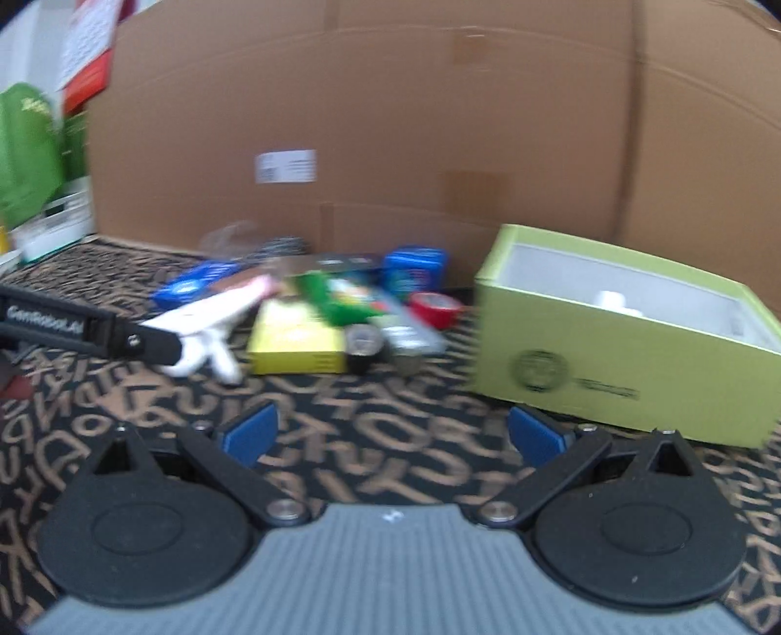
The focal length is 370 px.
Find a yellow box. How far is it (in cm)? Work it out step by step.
Location: (288, 340)
Opposite edges: (250, 337), (343, 335)
Apparent size = √((343 - 250)² + (337 - 335)²) = 93 px
Physical size ≈ 7.2 cm
Depth = focal length × physical size / apparent size = 370 × 7.2 / 93 = 28.6 cm
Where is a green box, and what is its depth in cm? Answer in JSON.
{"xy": [695, 367], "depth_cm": 16.1}
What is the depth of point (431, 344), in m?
0.271
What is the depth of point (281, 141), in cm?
39.6
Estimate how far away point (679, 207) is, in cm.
26.7
